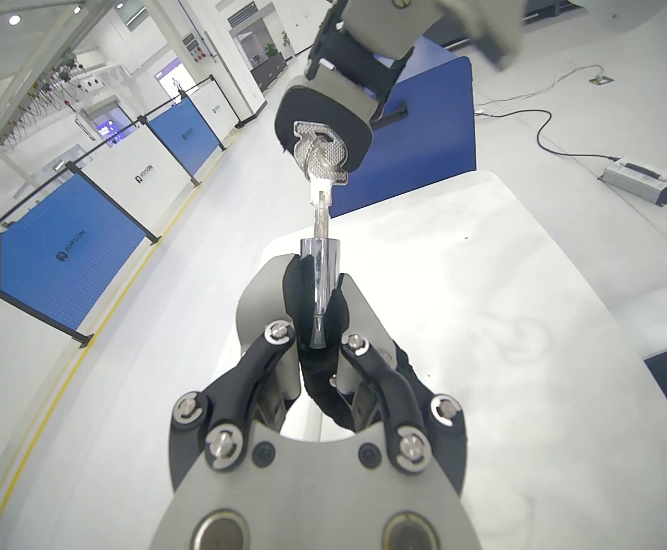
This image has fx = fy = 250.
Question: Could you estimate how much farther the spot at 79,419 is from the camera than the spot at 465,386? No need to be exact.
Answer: I'd say 1301 mm.

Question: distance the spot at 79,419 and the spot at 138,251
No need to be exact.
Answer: It's about 2012 mm.

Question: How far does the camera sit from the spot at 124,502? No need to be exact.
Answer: Roughly 1067 mm from the viewpoint.

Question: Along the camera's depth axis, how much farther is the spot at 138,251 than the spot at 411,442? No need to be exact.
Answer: 2948 mm behind.

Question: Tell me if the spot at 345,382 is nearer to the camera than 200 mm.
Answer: Yep

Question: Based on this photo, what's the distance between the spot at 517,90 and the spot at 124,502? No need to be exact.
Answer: Roughly 3687 mm.

